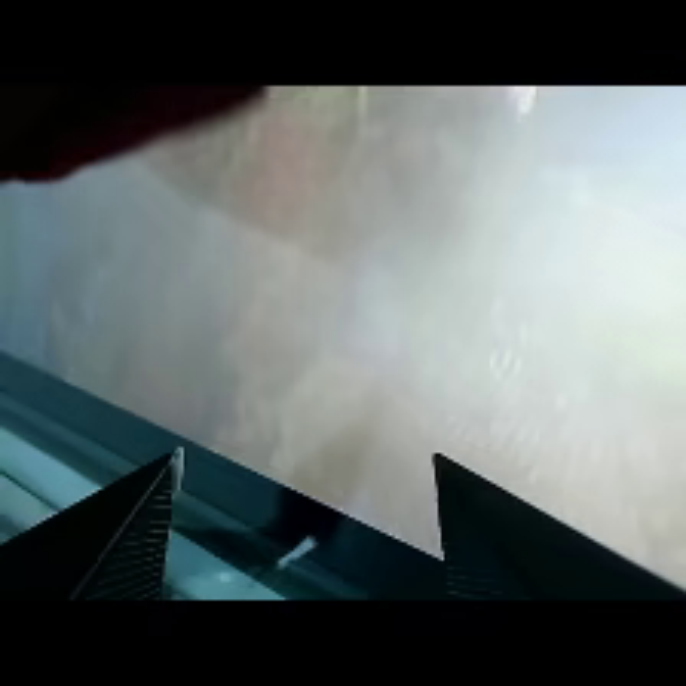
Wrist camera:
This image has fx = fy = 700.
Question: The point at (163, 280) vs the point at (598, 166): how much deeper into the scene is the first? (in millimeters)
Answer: 196

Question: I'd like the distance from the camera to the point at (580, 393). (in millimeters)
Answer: 327

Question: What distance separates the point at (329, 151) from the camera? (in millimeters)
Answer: 409

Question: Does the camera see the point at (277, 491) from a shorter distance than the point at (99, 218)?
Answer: Yes

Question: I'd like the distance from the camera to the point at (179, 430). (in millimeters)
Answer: 511

